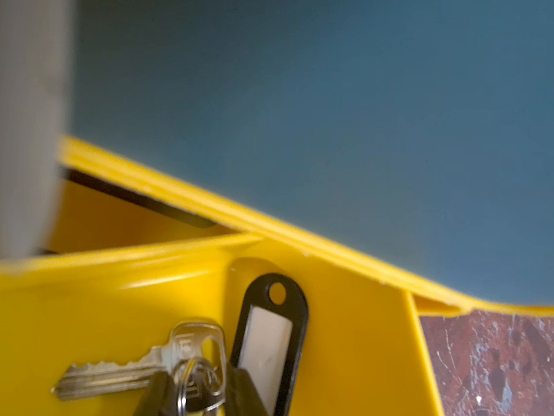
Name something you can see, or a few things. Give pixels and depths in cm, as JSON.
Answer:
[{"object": "silver key", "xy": [108, 376], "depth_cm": 8.9}, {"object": "black tag", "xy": [271, 344], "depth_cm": 11.2}]

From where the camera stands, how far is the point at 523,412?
0.745 ft

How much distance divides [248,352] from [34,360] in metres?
0.064

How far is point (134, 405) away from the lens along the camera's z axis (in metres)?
0.092

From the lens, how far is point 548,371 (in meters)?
0.257

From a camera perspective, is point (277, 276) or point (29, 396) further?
point (277, 276)

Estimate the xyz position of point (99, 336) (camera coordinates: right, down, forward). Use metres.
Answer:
(-0.052, 0.036, 0.090)

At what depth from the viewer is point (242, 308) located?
0.369 ft

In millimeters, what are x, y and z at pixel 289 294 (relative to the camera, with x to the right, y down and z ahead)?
(3, 27, 116)

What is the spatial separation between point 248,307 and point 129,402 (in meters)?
0.045

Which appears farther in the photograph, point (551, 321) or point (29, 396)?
point (551, 321)

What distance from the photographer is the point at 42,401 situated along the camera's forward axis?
3.07 inches

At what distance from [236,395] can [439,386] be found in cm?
14.4

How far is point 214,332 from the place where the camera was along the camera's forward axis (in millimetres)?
109

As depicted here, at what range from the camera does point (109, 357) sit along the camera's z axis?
0.090 m

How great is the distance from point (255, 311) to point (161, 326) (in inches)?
1.23

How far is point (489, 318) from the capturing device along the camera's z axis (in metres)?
0.234
